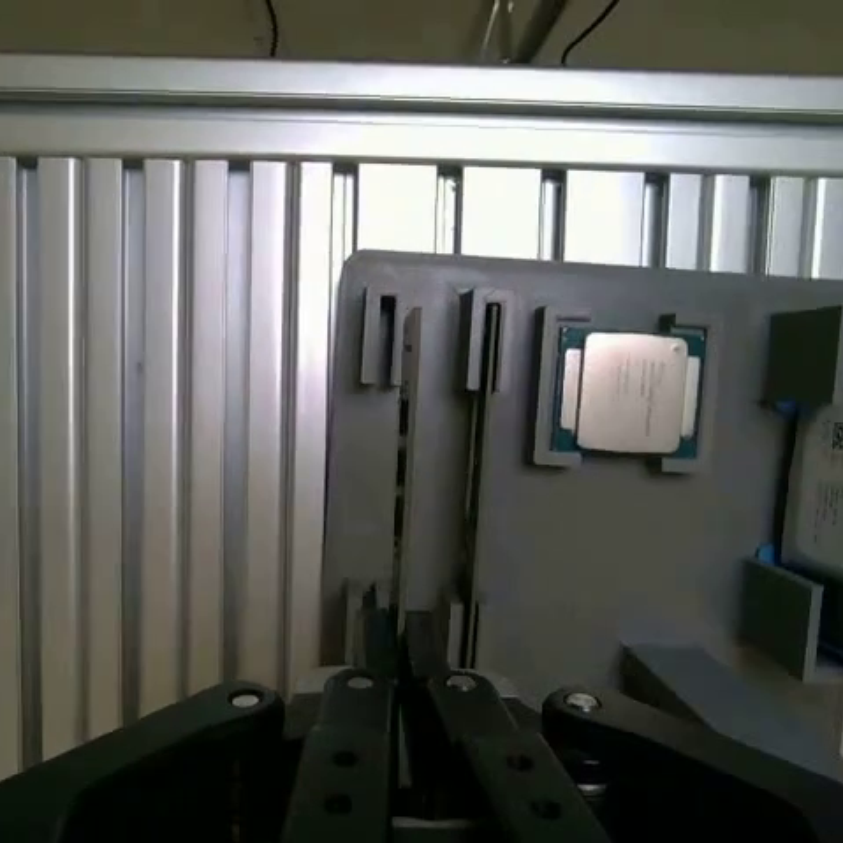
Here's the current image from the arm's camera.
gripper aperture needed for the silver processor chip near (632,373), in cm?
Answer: About 3.7 cm, judging by the image.
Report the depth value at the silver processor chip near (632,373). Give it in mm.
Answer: Estimated at 243 mm.
